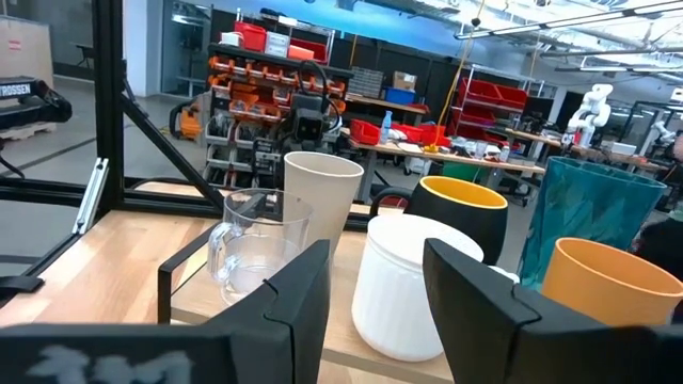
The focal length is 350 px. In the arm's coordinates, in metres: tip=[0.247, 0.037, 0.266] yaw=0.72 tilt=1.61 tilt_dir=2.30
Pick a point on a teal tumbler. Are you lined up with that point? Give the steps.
Teal tumbler: pixel (596, 203)
Where the gripper would land if it went straight down: below the image
Gap right in the image ≈ 0.205 m
Gap up in the image ≈ 0.171 m
Image right, in the arm's axes = (cos(yaw), sin(yaw)) = (cos(0.72), sin(0.72)) = (0.752, 0.659)
Image up, in the arm's axes = (-sin(yaw), cos(yaw)) = (-0.659, 0.752)
Move = gap right × image right + gap up × image up = 0.205 × (0.752, 0.659) + 0.171 × (-0.659, 0.752) = (0.041, 0.264) m
New position = tip + move = (0.247, 0.037) + (0.041, 0.264) = (0.288, 0.301) m
Length of the move = √(0.041² + 0.264²) = 0.267 m
Lined up (within 0.02 m)? 0.267 ≥ 0.02, so no
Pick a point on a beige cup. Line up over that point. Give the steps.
Beige cup: pixel (323, 176)
Where the gripper would land if it went straight down: below the image
Gap right in the image ≈ -0.023 m
Gap up in the image ≈ 0.205 m
Image right, in the arm's axes = (cos(yaw), sin(yaw)) = (cos(0.72), sin(0.72)) = (0.752, 0.659)
Image up, in the arm's axes = (-sin(yaw), cos(yaw)) = (-0.659, 0.752)
Move = gap right × image right + gap up × image up = -0.023 × (0.752, 0.659) + 0.205 × (-0.659, 0.752) = (-0.152, 0.139) m
New position = tip + move = (0.247, 0.037) + (-0.152, 0.139) = (0.095, 0.176) m
Length of the move = √((-0.152)² + 0.139²) = 0.206 m
Lined up to begin with (within 0.02 m)? 0.206 ≥ 0.02, so no
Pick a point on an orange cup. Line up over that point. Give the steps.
Orange cup: pixel (601, 281)
Where the gripper would land if it went straight down: below the image
Gap right in the image ≈ 0.168 m
Gap up in the image ≈ 0.096 m
Image right, in the arm's axes = (cos(yaw), sin(yaw)) = (cos(0.72), sin(0.72)) = (0.752, 0.659)
Image up, in the arm's axes = (-sin(yaw), cos(yaw)) = (-0.659, 0.752)
Move = gap right × image right + gap up × image up = 0.168 × (0.752, 0.659) + 0.096 × (-0.659, 0.752) = (0.063, 0.183) m
New position = tip + move = (0.247, 0.037) + (0.063, 0.183) = (0.310, 0.220) m
Length of the move = √(0.063² + 0.183²) = 0.194 m
Lined up to begin with (within 0.02 m)? 0.194 ≥ 0.02, so no
